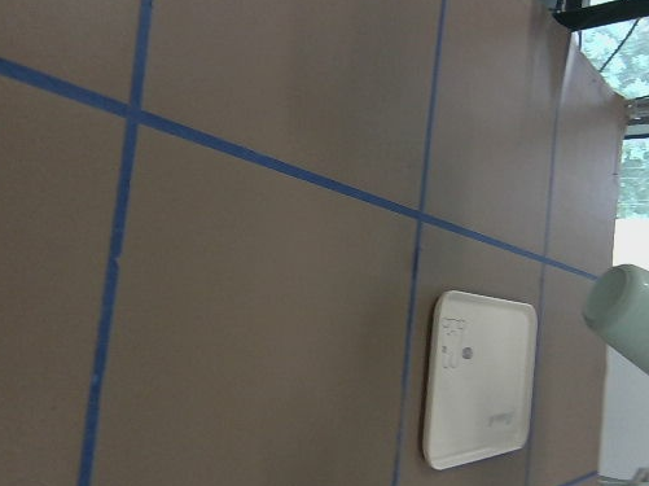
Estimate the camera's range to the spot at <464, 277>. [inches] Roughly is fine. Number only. 32
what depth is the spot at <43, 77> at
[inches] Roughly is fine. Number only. 15
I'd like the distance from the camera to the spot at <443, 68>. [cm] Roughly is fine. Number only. 75
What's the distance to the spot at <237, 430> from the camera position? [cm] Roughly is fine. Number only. 51
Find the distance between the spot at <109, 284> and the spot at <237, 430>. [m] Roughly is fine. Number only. 0.18
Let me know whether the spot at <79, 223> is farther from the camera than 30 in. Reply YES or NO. NO
